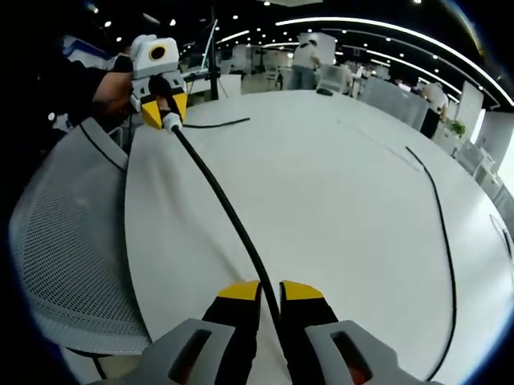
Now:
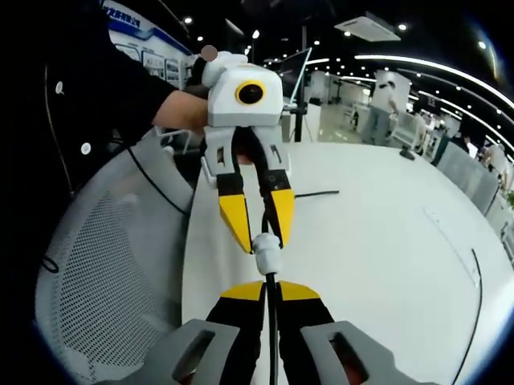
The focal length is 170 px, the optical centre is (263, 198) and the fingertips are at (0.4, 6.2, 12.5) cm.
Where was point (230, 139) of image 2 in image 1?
[145, 82]
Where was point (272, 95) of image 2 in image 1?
[171, 50]
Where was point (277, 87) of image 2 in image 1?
[171, 45]
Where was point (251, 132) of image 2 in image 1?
[161, 77]
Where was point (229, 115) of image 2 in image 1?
[146, 69]
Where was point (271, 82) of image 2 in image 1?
[170, 42]
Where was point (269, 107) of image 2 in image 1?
[170, 58]
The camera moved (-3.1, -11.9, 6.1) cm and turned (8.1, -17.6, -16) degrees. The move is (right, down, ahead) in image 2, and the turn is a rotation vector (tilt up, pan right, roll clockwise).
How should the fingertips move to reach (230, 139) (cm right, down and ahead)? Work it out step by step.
Match in image 1: (145, 82)
Lens distortion: too large to triangulate
Estimated depth: about 16.2 cm
Right of the camera: about -3.3 cm
Down from the camera: about -6.0 cm
Offset = (right, down, depth) - fingertips = (-3.3, -6.0, 16.2) - (0.4, 6.2, 12.5) = (-3.7, -12.2, 3.7) cm
Between the fingers? no
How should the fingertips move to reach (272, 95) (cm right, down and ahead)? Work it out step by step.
Match in image 1: (171, 50)
Lens distortion: too large to triangulate
Estimated depth: about 14.2 cm
Right of the camera: about 0.9 cm
Down from the camera: about -10.0 cm
Offset = (right, down, depth) - fingertips = (0.9, -10.0, 14.2) - (0.4, 6.2, 12.5) = (0.5, -16.2, 1.7) cm
Between the fingers? no
